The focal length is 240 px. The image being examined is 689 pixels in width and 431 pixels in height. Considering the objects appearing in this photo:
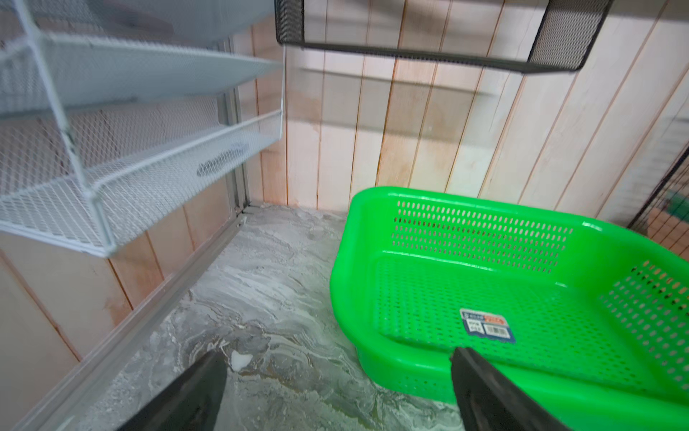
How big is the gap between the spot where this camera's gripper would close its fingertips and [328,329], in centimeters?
18.6

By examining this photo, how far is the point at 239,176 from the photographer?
0.496 m

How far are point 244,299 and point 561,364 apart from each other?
0.353m

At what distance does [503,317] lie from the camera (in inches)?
11.65

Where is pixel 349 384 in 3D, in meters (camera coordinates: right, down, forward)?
(0.010, 0.143, 0.224)

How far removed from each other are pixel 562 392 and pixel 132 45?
1.021ft

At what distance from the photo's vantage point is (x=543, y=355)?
25.8cm

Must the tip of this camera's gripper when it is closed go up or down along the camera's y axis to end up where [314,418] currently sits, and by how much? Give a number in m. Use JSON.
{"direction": "down", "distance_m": 0.104}

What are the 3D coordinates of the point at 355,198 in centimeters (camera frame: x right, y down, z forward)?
(2.2, -2.7, 32.6)

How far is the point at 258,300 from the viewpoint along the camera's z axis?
11.62 inches

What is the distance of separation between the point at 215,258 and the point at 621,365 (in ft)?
1.631

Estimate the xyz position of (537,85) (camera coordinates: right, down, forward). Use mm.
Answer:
(316, -200, 383)

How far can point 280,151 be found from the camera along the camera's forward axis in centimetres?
49.0

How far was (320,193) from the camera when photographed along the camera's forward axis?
0.514 metres

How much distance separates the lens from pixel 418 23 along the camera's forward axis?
1.216 feet

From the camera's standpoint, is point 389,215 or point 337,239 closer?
point 389,215

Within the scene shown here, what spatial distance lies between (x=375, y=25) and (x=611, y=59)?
35.3 cm

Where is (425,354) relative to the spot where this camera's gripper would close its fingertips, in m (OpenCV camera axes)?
(0.055, 0.030, 0.059)

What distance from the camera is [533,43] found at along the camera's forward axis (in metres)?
0.328

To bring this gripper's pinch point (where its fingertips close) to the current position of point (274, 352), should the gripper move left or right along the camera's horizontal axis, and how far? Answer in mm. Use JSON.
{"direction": "left", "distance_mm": 65}

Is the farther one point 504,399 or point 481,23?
point 481,23

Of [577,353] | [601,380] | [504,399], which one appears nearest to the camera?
[504,399]

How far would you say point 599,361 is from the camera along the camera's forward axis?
0.837 ft

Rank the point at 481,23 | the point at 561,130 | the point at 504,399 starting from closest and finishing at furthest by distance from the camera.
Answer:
1. the point at 504,399
2. the point at 481,23
3. the point at 561,130

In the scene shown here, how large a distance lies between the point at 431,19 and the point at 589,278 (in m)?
0.408

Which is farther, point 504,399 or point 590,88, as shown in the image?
point 590,88

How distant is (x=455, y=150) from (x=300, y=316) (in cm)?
37.8
